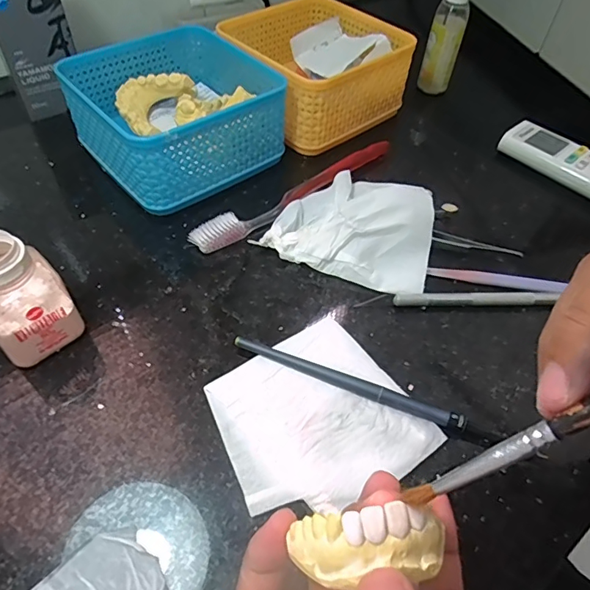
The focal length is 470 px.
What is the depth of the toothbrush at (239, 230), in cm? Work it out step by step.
Opposite edges: (189, 242), (388, 150)
Real size parallel to the image plane ≈ 16.4 cm
Apparent size = √((388 - 189)² + (242 - 150)²) = 219 px
Distance = focal length × real size / apparent size = 470 × 16.4 / 219 = 35.2 cm
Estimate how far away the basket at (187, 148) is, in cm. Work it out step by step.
Opposite edges: (85, 147), (284, 77)
Real size parallel to the image plane ≈ 16.5 cm
Apparent size = √((284 - 85)² + (147 - 77)²) = 211 px
Distance = focal length × real size / apparent size = 470 × 16.5 / 211 = 36.8 cm
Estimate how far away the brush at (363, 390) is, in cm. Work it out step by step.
Opposite edges: (235, 339), (463, 426)
Real size parallel to the image plane ≈ 13.3 cm
Apparent size = √((463 - 235)² + (426 - 339)²) = 244 px
Distance = focal length × real size / apparent size = 470 × 13.3 / 244 = 25.6 cm
